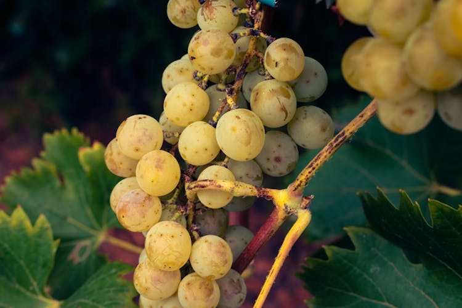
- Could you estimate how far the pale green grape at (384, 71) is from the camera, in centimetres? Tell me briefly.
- Roughly 19.3 centimetres.
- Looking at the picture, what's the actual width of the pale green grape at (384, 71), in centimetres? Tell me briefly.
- Approximately 1.7 centimetres.
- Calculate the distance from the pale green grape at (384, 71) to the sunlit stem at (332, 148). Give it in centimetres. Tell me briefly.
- Roughly 4.8 centimetres.
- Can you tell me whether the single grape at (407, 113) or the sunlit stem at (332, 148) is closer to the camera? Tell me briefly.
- The single grape.
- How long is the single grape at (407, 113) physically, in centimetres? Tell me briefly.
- It measures roughly 1.6 centimetres.
